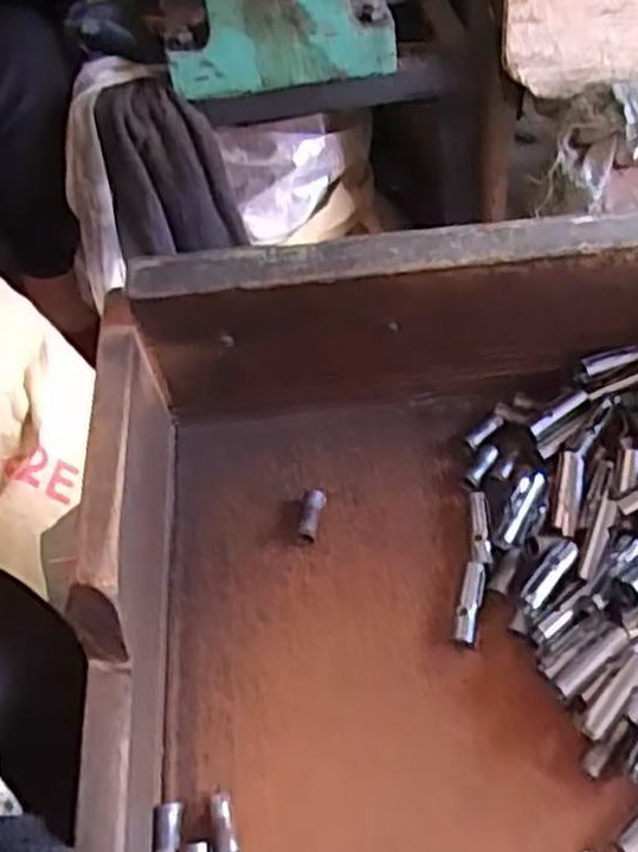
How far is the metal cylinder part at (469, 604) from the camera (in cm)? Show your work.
Edge pixels: (478, 560), (461, 647)
Actual size ≈ 3.9 cm
Apparent size = √((478 − 461)² + (647 − 560)²) = 89 px
Focal length ≈ 870 px
Depth = focal length × actual size ÷ apparent size = 870 × 3.9 ÷ 89 = 38.1 cm
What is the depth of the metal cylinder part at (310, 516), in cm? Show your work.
Edge pixels: (317, 488), (303, 542)
Actual size ≈ 2.7 cm
Apparent size = √((317 − 303)² + (542 − 488)²) = 56 px
Depth = focal length × actual size ÷ apparent size = 870 × 2.7 ÷ 56 = 41.9 cm
